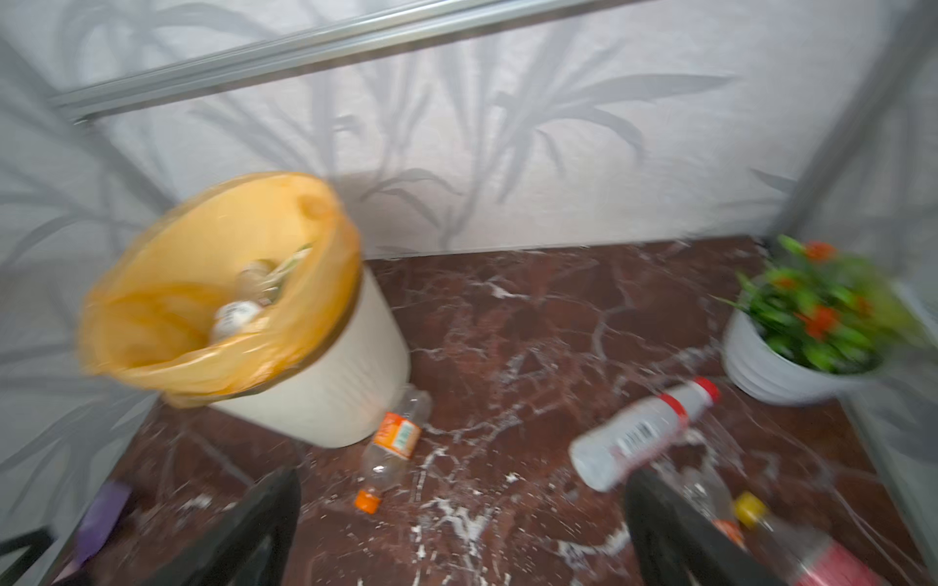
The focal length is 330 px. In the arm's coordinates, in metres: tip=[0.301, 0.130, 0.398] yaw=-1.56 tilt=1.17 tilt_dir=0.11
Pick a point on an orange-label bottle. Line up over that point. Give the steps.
Orange-label bottle: pixel (398, 434)
Where the gripper would land: (534, 564)
Offset right in the image: about -0.163 m
Offset up in the image: about 0.130 m
Image right, in the arm's axes = (cos(yaw), sin(yaw)) = (cos(-1.56), sin(-1.56)) = (0.011, -1.000)
Image up, in the arm's axes = (-sin(yaw), cos(yaw)) = (1.000, 0.011)
Move = offset right * image right + offset up * image up = -0.163 * (0.011, -1.000) + 0.130 * (1.000, 0.011) = (0.128, 0.164) m
Target = tip + move = (0.301, 0.130) + (0.128, 0.164) = (0.429, 0.294) m
Length of the move = sqrt(0.128^2 + 0.164^2) = 0.208 m
Lined up to begin with (within 0.02 m)? 0.208 >= 0.02, so no
